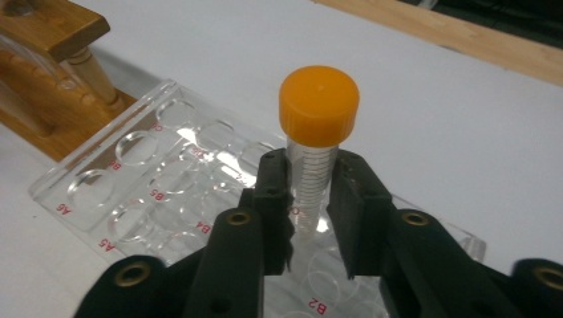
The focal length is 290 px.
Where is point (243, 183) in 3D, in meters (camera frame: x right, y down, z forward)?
(-0.015, 0.010, 0.117)

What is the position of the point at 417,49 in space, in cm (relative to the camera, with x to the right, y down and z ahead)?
(13.1, -10.5, 27.6)

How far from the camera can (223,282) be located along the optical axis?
0.167 ft

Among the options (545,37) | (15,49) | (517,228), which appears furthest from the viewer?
(545,37)

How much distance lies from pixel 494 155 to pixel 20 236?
0.319m

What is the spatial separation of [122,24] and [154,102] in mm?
221

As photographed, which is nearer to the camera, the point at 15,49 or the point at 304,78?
the point at 304,78

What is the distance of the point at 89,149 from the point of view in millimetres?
123

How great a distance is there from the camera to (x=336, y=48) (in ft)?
0.908

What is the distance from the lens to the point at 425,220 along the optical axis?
7.0 centimetres

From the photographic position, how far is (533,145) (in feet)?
0.701

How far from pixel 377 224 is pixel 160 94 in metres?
0.118

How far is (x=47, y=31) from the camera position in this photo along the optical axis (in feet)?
0.482

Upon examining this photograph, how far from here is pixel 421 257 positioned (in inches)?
2.27

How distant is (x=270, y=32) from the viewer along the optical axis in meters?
0.291

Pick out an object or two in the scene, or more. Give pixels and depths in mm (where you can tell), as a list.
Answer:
- clear tray [120,179]
- orange-capped tube [316,142]: 63 mm

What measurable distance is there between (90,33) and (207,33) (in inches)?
5.94

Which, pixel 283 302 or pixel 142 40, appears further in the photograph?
pixel 142 40
